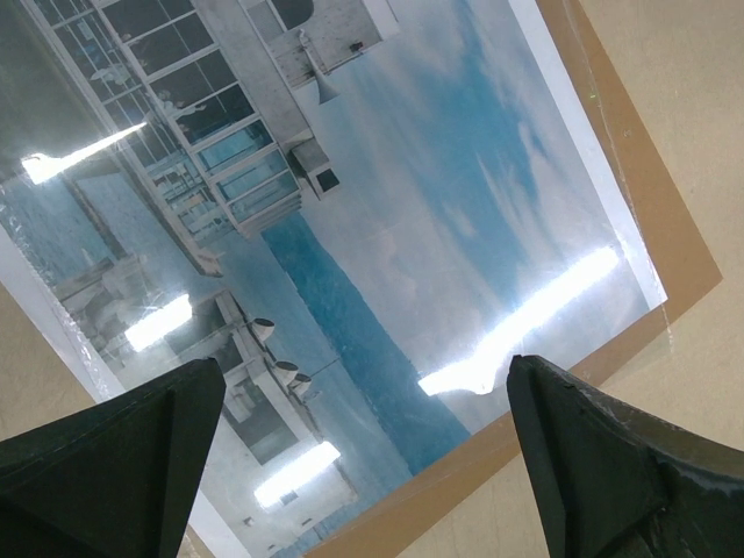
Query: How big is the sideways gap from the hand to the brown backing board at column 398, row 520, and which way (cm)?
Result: 1.0 cm to the right.
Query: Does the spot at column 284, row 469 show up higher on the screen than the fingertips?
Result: No.
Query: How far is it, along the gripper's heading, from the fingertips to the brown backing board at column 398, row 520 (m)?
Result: 0.010 m.
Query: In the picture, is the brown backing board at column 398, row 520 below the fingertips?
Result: Yes.
